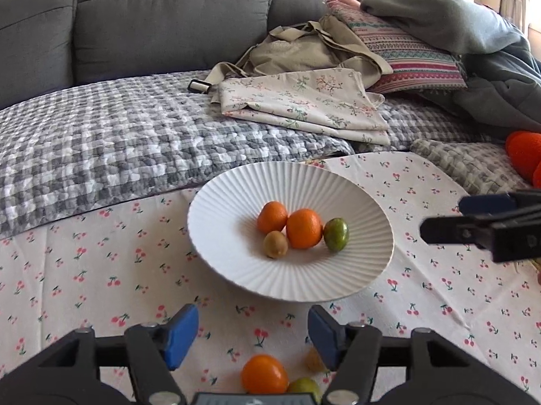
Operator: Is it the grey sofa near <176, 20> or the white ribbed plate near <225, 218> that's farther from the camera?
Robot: The grey sofa is more distant.
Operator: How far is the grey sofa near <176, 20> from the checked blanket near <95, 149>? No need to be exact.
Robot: They're about 0.55m apart.
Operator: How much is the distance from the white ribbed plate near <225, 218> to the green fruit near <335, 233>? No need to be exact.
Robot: Close to 0.12m.
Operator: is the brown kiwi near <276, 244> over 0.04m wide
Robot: No.
